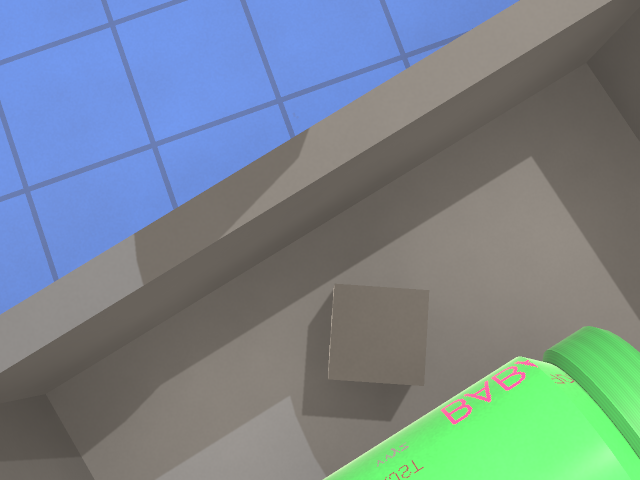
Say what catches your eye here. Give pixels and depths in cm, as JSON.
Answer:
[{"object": "cube", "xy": [378, 334], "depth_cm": 21.3}]

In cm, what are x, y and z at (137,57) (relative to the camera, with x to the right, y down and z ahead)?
(-5.4, -5.4, 25.0)

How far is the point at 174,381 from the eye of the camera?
0.236 m

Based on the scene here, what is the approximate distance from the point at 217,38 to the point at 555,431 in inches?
5.76

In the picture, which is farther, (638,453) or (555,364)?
(555,364)

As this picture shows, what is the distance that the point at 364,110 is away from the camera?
0.171 m

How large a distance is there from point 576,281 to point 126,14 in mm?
152

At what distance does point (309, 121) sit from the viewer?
247mm

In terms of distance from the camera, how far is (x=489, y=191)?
0.242 metres

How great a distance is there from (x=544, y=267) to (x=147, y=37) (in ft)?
0.437

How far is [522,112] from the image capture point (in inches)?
9.61

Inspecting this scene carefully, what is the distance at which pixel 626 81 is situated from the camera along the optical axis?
0.756ft

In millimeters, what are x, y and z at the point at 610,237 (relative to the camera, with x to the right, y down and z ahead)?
(82, -1, 240)

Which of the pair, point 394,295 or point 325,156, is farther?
point 394,295

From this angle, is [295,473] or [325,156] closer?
[325,156]

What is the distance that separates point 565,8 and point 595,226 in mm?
85

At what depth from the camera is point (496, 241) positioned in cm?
24.0

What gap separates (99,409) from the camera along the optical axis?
0.235 meters
